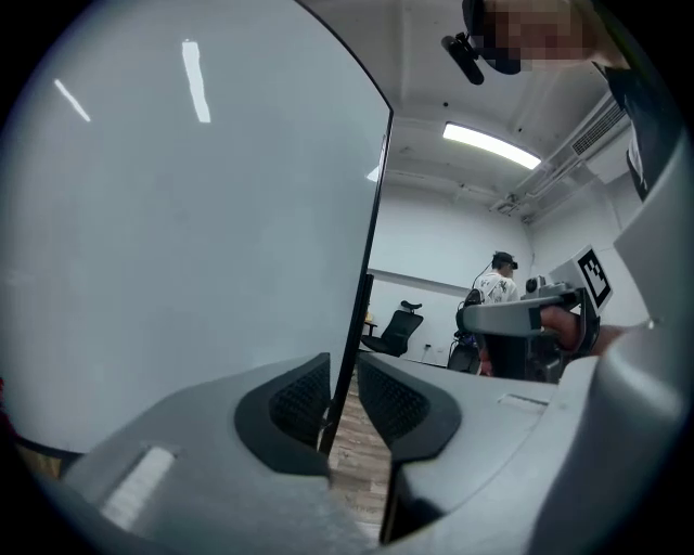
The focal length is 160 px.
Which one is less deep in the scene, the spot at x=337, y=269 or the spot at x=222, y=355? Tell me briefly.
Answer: Looks like the spot at x=222, y=355.
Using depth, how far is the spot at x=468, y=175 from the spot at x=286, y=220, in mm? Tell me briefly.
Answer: Looks like 3332 millimeters.
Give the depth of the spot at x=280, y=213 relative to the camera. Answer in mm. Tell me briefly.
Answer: I'd say 200 millimeters.
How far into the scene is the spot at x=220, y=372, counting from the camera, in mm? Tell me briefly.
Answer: 154 millimeters from the camera.
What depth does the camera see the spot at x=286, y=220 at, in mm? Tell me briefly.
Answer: Its depth is about 209 millimeters.
